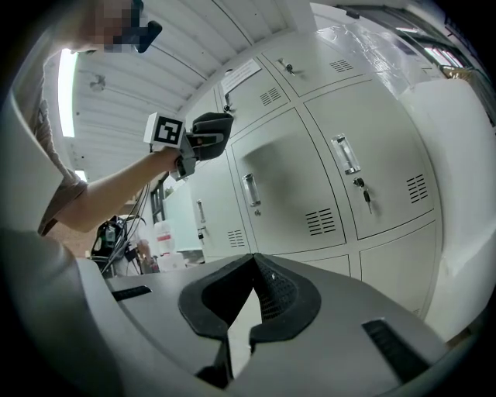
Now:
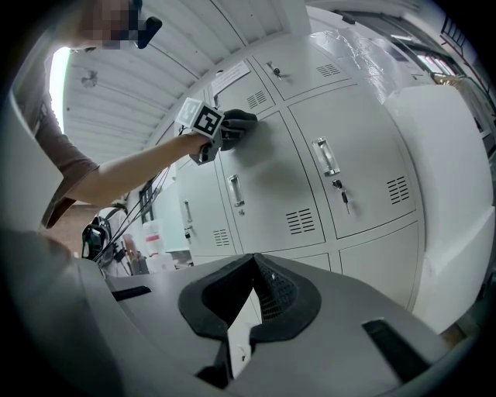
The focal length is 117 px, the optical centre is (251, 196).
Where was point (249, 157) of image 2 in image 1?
[265, 155]
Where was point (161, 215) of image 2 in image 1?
[173, 215]
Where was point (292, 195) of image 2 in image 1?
[312, 194]
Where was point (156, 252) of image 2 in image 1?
[168, 251]
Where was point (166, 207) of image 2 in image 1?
[177, 207]
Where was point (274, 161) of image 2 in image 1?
[292, 159]
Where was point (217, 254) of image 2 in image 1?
[231, 255]
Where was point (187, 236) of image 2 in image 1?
[201, 236]
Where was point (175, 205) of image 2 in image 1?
[187, 205]
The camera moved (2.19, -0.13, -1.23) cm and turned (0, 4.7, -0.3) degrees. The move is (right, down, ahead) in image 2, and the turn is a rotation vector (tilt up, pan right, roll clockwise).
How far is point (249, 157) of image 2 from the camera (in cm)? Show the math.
Match in image 1: (265, 155)
Lens distortion: small
With the camera's turn undone = (265, 155) rotated by (0, -4.7, 0.3) degrees = (256, 155)
Parallax in x = 256 − 249 = 7 px, too small to triangulate
Estimated depth ≈ 36.9 cm
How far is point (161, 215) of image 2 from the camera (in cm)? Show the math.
Match in image 1: (173, 215)
Lens distortion: too large to triangulate
Estimated depth ≈ 212.1 cm
